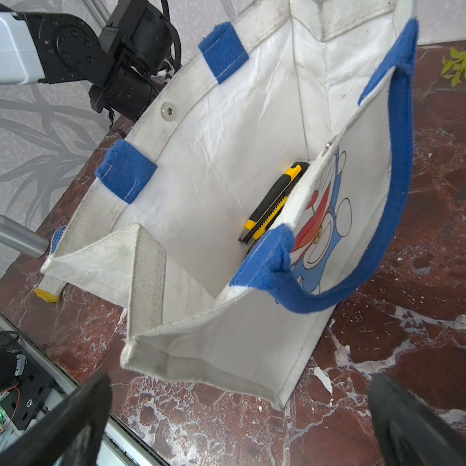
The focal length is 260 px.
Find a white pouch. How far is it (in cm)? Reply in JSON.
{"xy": [294, 88], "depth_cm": 30.9}
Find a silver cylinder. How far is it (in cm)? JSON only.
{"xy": [4, 230], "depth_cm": 52.7}
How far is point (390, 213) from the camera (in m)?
0.252
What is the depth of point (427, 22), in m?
0.471
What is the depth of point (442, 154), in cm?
36.1
